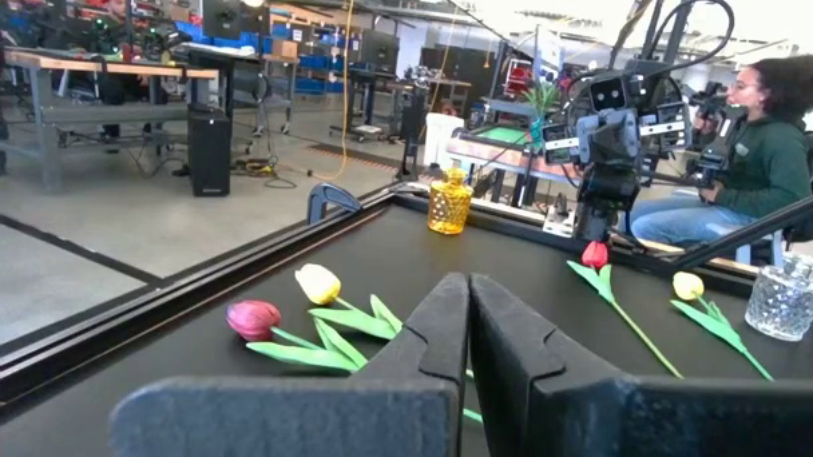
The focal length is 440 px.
Increasing the gripper's distance from the red tulip at (254, 316) requires a lateral move to the right.
From the jaws, the yellow tulip at (318, 282) is off to the left as seen in the photo.
